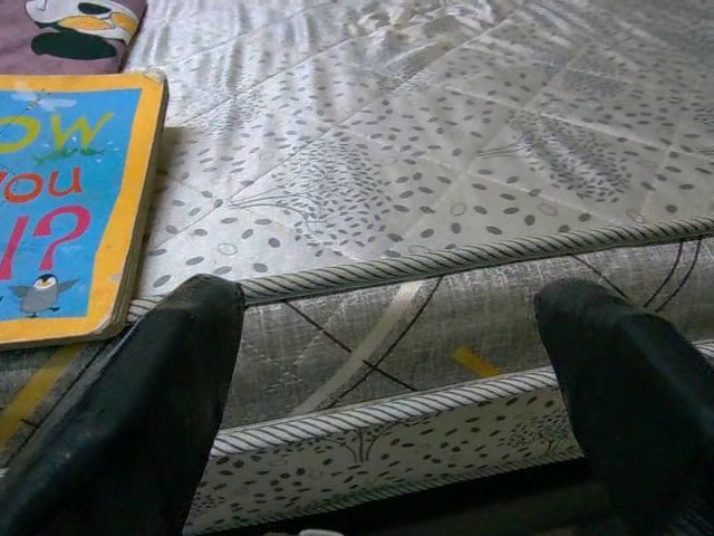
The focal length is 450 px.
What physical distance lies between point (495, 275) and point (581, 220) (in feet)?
0.217

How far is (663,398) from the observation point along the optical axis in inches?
2.49

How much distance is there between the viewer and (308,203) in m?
0.250

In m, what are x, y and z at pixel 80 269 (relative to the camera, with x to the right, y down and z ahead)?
(-0.118, 0.003, 0.194)

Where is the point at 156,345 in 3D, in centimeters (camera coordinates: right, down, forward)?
(-2.9, 1.2, 6.6)

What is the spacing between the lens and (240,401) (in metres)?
0.206

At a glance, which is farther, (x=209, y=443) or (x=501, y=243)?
(x=501, y=243)

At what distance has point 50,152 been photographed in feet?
0.781

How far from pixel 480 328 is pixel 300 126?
185mm

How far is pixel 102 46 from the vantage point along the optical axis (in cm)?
37.6

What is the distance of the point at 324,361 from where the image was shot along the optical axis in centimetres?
20.6

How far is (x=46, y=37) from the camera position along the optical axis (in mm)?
366

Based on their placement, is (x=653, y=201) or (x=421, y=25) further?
(x=421, y=25)

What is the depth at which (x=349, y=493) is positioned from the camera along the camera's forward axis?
0.924ft

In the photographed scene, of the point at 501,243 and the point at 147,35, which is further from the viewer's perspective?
the point at 147,35

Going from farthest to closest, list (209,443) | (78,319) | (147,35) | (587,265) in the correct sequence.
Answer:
(147,35) > (587,265) > (78,319) > (209,443)

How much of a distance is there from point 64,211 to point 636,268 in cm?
27.9

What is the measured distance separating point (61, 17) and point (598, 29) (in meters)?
0.513

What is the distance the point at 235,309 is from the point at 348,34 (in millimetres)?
429

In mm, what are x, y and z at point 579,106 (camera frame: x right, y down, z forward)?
(166, -117, 338)

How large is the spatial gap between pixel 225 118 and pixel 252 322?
7.24 inches

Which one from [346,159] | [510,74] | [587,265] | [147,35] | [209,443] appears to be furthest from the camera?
[147,35]

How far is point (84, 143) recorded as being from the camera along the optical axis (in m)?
0.246
